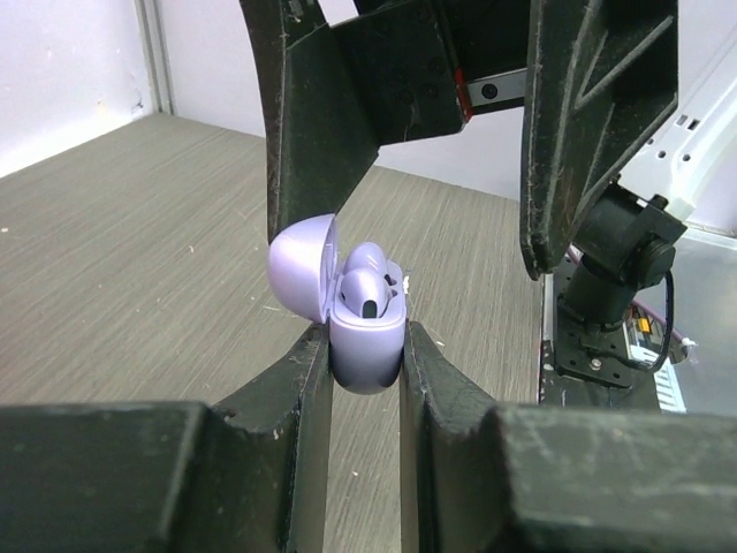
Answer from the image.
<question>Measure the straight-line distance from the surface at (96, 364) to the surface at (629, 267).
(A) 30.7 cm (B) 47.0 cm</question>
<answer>B</answer>
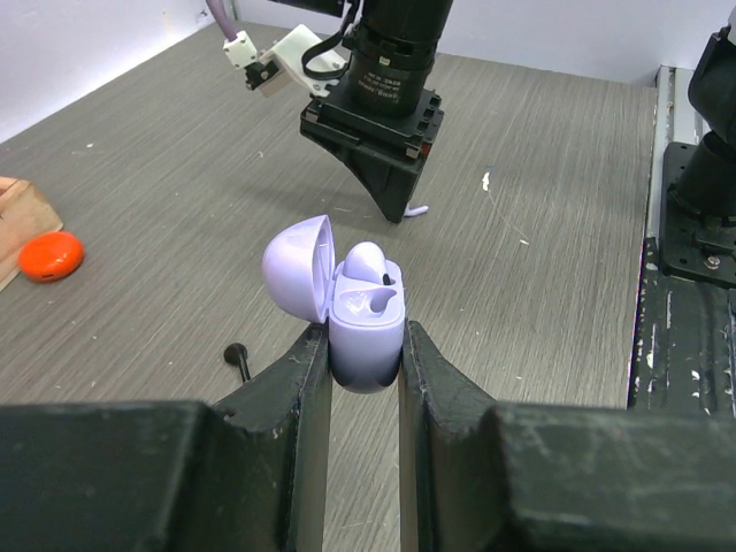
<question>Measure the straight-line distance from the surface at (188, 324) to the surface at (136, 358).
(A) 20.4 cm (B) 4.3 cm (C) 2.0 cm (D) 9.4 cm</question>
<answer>B</answer>
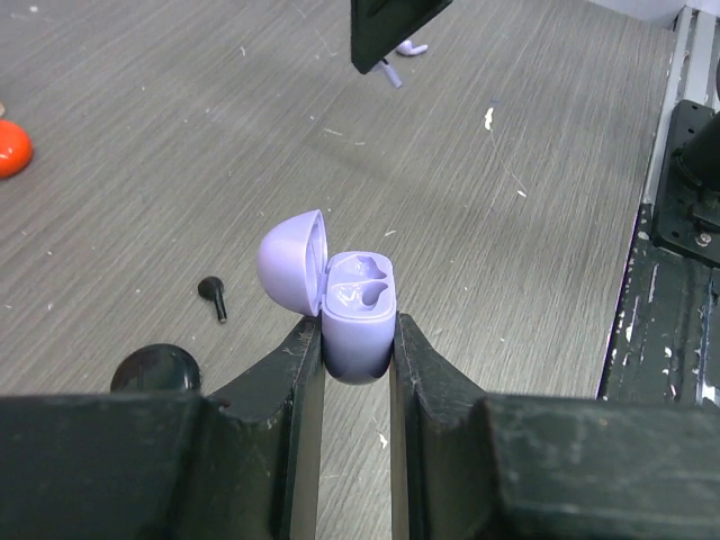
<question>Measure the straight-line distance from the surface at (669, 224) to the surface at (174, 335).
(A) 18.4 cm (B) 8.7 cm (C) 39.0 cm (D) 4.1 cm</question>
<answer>C</answer>
